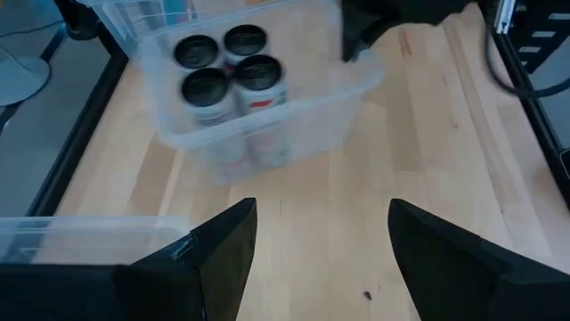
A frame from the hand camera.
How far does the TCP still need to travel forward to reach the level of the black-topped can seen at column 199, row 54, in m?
~0.24 metres
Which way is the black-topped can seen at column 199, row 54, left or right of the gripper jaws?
left
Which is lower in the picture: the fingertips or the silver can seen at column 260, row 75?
the fingertips
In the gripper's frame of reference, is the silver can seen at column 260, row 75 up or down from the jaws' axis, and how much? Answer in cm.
up 4 centimetres
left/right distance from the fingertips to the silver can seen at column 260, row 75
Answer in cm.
left 4 centimetres
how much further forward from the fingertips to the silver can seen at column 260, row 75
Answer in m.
~0.22 metres
